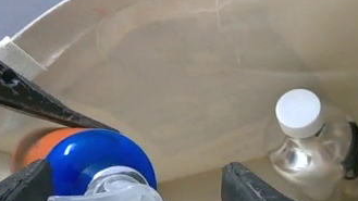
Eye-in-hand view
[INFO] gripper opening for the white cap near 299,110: 0.03 m
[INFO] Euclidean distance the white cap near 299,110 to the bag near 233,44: 0.06 m
